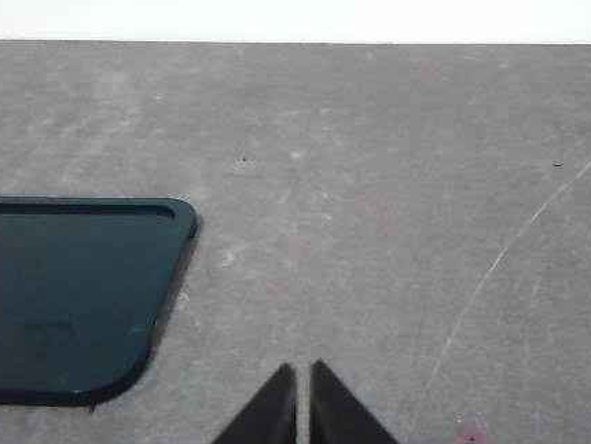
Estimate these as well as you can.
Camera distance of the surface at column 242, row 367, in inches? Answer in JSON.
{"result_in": 11.1}
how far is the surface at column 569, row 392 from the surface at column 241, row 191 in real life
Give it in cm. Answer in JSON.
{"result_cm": 23.6}
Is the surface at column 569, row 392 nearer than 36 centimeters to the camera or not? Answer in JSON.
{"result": true}
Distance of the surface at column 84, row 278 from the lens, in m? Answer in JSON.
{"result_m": 0.335}
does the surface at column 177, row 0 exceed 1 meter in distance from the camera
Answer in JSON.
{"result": false}
